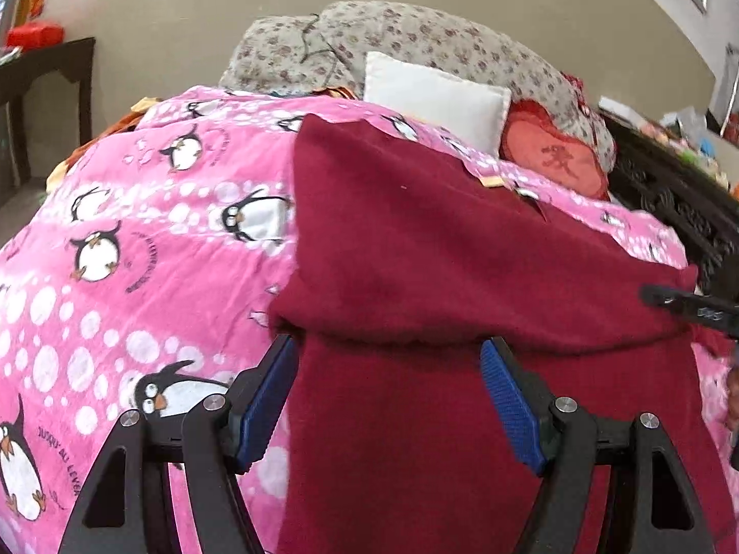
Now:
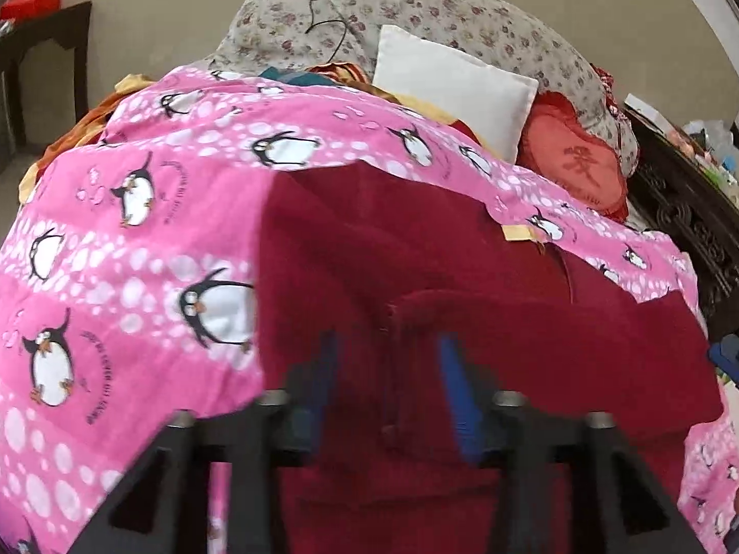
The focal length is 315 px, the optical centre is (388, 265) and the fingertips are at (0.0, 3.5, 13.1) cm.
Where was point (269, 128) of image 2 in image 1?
[288, 114]
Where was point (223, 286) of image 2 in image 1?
[261, 201]
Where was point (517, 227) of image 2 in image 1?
[492, 178]
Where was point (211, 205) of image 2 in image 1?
[251, 150]
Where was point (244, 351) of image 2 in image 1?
[277, 244]
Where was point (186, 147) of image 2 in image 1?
[224, 121]
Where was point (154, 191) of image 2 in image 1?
[202, 145]
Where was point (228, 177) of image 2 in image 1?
[262, 136]
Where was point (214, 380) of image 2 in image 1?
[249, 263]
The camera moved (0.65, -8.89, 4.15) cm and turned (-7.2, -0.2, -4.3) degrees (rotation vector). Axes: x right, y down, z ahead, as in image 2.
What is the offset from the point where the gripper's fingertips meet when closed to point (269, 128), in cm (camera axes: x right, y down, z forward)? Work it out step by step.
In image 1: (288, 114)
Lens distortion: too large to triangulate
Depth ≈ 22.4 cm
Right of the camera ≈ -9.5 cm
Down from the camera ≈ -11.0 cm
From the fingertips = (right, down, depth) - fingertips = (-9.5, -11.0, 22.4) - (0.0, 3.5, 13.1) = (-9.5, -14.5, 9.3) cm
Would the fingertips close on that exact spot? no
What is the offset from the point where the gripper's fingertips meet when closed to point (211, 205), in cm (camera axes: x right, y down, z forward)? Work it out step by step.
In image 1: (251, 150)
Lens distortion: too large to triangulate
Depth ≈ 16.5 cm
Right of the camera ≈ -10.6 cm
Down from the camera ≈ -3.6 cm
From the fingertips = (right, down, depth) - fingertips = (-10.6, -3.6, 16.5) - (0.0, 3.5, 13.1) = (-10.6, -7.1, 3.4) cm
Would the fingertips close on that exact spot? no
